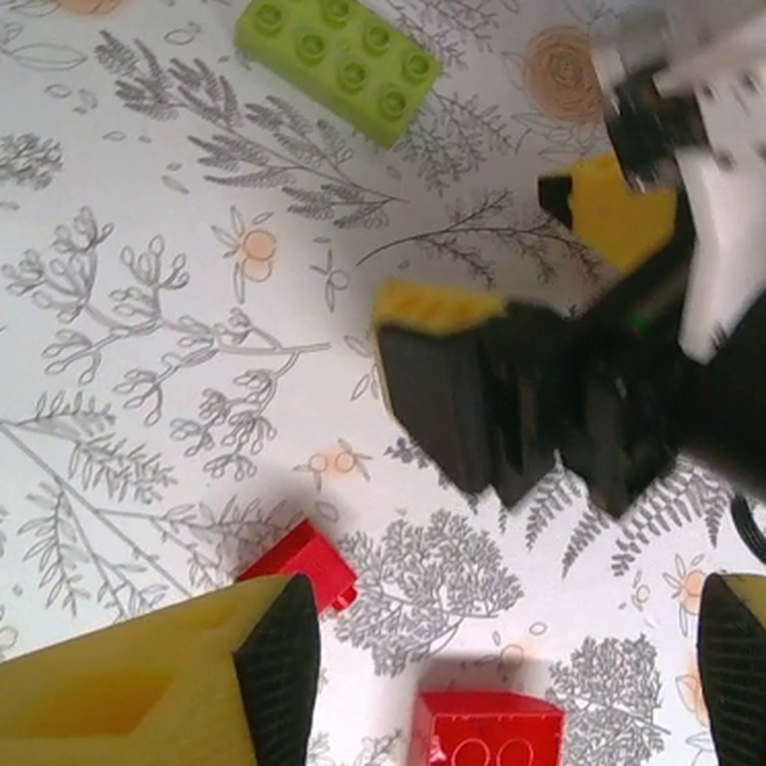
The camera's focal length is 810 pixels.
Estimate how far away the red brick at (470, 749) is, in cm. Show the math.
Actual span ≈ 5.1 cm
Edge pixels: (412, 749), (561, 749)
Apparent span = 561 - 412 = 149 px
Depth = focal length × actual span / apparent span = 810 × 5.1 / 149 = 27.7 cm
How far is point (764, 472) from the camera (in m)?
0.195
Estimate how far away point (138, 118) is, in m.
0.264
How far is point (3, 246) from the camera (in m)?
0.248
